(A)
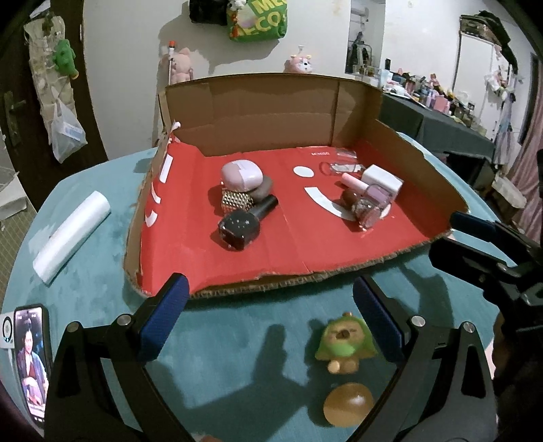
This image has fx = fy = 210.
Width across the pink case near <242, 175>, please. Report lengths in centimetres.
4.7 centimeters.

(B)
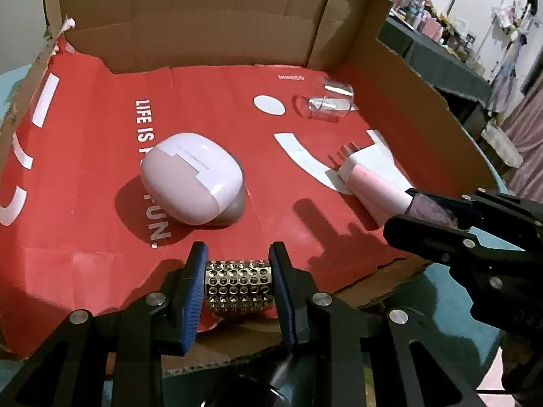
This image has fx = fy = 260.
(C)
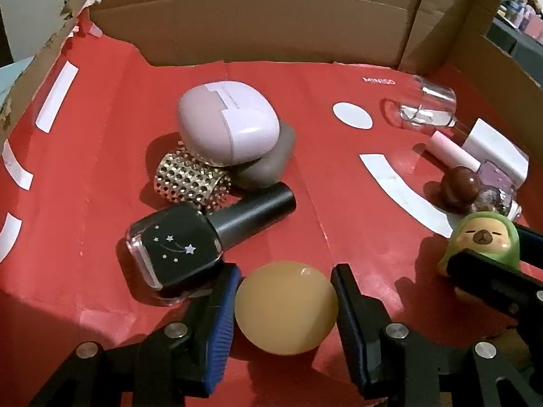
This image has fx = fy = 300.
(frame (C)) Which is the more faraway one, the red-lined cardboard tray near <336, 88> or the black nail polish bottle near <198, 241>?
The red-lined cardboard tray.

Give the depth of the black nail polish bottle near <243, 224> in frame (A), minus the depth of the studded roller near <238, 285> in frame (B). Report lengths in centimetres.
10.2 centimeters.

